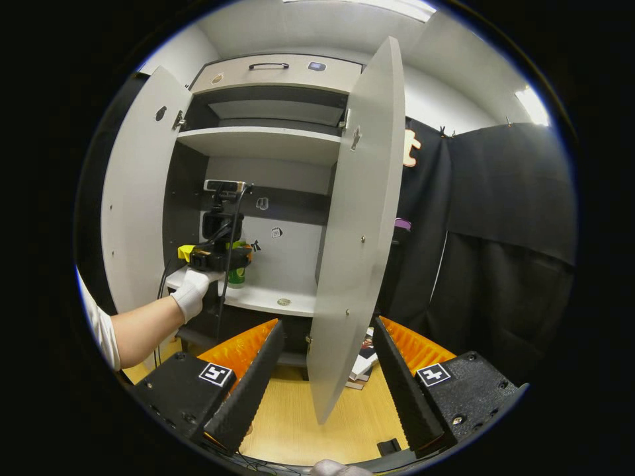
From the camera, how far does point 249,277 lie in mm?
711

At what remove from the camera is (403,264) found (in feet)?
3.603

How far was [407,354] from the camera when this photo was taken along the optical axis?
8.6cm

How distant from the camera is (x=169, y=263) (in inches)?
18.14

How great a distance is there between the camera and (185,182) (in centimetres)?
50.0

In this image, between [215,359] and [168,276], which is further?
[168,276]

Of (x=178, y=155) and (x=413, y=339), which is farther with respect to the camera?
(x=178, y=155)

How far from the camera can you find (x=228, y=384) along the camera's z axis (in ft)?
0.181

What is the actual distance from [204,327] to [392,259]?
1.020 metres

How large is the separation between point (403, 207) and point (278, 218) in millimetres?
728

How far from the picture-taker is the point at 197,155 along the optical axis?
1.699ft

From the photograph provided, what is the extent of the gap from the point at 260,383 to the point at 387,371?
0.077m

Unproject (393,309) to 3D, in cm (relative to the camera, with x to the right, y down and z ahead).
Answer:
(49.4, 51.5, 115.2)

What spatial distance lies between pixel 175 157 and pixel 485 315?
146.7cm

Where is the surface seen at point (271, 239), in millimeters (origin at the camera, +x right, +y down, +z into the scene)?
(-161, 5, 694)

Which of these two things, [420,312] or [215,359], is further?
[420,312]

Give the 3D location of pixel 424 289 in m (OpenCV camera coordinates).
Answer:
(0.695, 0.366, 1.126)

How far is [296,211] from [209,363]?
0.640 metres

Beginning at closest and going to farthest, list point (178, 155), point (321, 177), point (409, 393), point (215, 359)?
point (409, 393) → point (215, 359) → point (178, 155) → point (321, 177)

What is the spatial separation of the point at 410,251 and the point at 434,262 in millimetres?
210

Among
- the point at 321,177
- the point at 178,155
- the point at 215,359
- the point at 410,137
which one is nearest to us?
the point at 215,359

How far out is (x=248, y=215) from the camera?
667 mm

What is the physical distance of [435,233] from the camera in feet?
3.477
